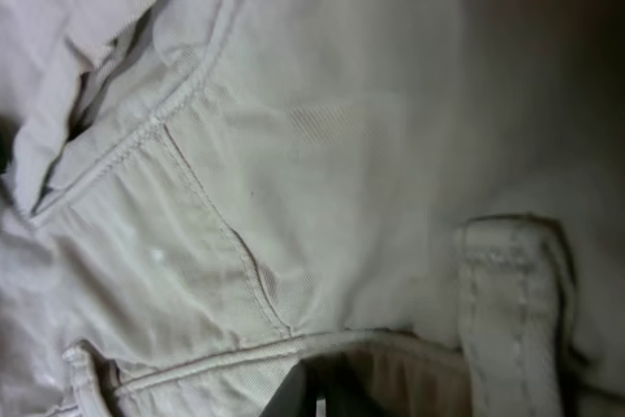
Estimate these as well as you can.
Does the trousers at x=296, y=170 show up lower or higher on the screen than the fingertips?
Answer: higher
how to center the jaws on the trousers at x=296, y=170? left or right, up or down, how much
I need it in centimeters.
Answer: 0.5 left; 4.4 up
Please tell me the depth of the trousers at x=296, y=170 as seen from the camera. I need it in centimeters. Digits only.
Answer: 9.6
